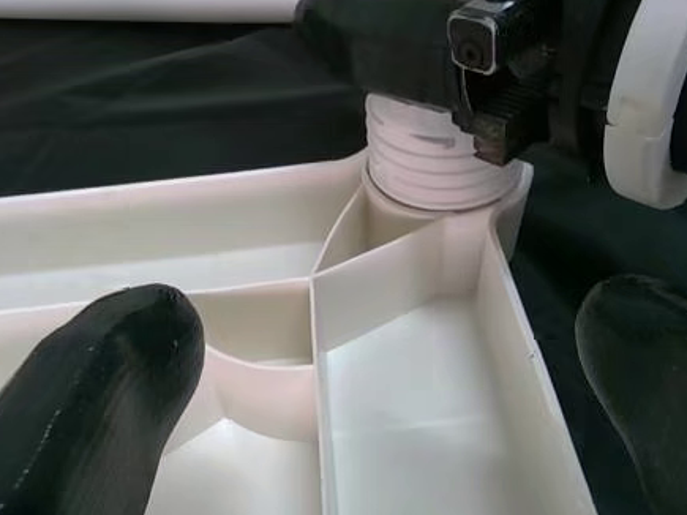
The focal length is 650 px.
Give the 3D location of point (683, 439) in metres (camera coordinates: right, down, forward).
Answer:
(0.040, 0.022, 0.076)

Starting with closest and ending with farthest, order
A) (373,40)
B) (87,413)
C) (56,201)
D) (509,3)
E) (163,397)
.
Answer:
(87,413) < (163,397) < (509,3) < (373,40) < (56,201)

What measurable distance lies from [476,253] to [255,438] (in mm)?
90

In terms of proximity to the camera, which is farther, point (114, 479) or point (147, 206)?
point (147, 206)

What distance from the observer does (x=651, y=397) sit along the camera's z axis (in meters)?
0.083

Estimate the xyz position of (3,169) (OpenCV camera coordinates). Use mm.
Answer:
(-171, -44, 321)

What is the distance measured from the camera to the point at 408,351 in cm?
20.2

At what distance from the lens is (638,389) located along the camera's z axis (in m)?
0.085

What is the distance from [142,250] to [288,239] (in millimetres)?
55

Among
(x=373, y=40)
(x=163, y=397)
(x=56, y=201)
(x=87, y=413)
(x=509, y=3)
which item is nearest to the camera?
(x=87, y=413)

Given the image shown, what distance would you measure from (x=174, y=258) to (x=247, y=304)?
0.208 feet

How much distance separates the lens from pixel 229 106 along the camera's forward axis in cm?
34.7

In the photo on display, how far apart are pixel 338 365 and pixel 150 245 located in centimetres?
9.1

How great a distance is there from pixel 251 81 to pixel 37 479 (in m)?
0.331

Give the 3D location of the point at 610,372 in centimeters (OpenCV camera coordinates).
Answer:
(3.8, 1.6, 9.2)

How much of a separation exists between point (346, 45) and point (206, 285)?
0.346 ft

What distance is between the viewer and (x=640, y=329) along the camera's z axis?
0.084 metres

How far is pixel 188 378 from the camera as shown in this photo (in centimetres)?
9.5

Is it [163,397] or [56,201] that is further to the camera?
[56,201]

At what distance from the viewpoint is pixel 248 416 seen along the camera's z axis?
0.184 m

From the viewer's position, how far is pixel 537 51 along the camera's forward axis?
0.418 ft

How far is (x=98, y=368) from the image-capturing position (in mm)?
70

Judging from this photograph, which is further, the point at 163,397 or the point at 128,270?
the point at 128,270
